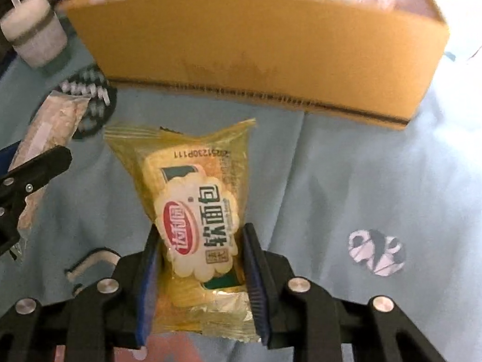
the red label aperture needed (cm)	1.1
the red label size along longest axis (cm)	2.0
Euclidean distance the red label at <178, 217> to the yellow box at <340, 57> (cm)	16.3
